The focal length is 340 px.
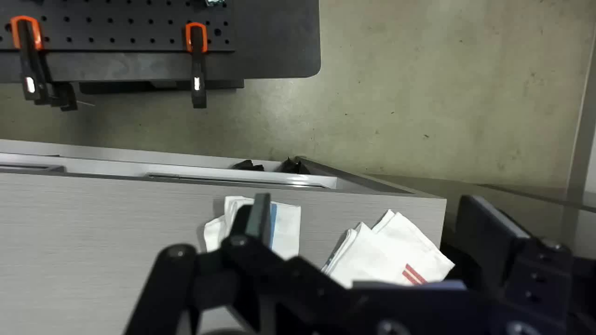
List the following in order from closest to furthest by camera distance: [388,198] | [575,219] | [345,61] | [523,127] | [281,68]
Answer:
[281,68], [388,198], [575,219], [345,61], [523,127]

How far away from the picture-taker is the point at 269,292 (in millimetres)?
94

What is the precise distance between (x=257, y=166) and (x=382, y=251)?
87.0 centimetres

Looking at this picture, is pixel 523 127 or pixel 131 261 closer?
pixel 131 261

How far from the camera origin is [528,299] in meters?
0.085

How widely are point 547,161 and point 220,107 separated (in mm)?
1785

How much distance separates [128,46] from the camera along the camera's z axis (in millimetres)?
475

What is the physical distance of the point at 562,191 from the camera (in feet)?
6.077

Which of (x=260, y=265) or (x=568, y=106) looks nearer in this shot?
(x=260, y=265)

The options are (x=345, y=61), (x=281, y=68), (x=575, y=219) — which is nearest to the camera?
(x=281, y=68)

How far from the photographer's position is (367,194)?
0.675 meters

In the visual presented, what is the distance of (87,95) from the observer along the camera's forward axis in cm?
136.5

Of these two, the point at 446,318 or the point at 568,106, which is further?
the point at 568,106

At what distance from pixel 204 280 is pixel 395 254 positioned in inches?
24.05

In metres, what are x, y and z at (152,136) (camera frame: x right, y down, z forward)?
(-0.623, -0.139, 1.439)

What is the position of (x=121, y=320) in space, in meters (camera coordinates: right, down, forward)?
(-0.302, 0.257, 0.578)

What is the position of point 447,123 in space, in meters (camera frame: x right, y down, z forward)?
(0.736, -0.228, 1.706)

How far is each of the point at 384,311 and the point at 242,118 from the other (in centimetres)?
145.8

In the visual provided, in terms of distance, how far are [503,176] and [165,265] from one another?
206.3 centimetres

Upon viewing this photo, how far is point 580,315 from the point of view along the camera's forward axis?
0.381 feet

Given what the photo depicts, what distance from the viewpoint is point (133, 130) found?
142.2 cm

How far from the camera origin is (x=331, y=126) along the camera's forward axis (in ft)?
5.144

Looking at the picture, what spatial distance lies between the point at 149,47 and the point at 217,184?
9.59 inches
